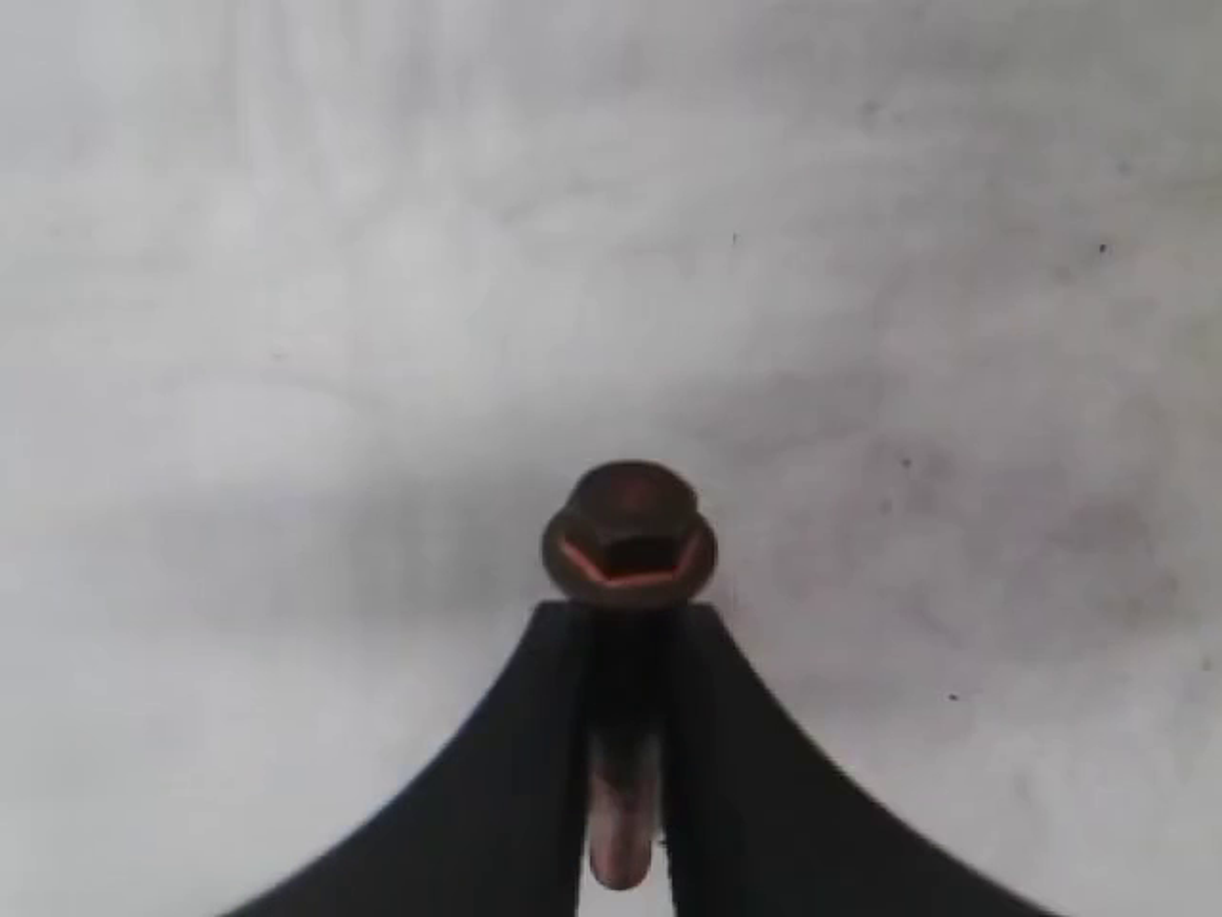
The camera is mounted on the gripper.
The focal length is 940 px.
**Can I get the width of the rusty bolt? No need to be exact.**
About 2 cm.

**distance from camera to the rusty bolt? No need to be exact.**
About 10 cm.

